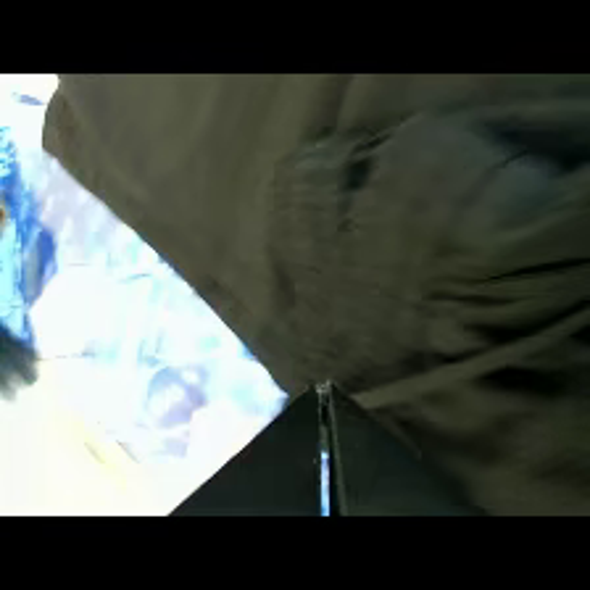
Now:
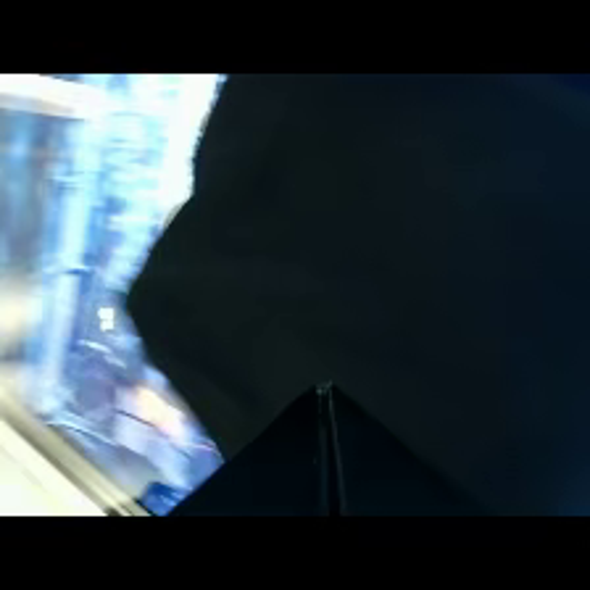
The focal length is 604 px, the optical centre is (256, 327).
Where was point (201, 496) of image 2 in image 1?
on the gripper
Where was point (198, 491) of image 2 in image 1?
on the gripper
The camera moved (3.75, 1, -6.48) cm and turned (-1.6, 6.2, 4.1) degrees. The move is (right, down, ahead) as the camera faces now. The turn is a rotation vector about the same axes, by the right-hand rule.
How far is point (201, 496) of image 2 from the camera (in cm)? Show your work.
Same point in image 1: it moves with the camera, so can't triangulate
Depth ~ 10.6 cm
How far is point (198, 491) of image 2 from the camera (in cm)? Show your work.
Same point in image 1: it moves with the camera, so can't triangulate
Depth ~ 10.8 cm
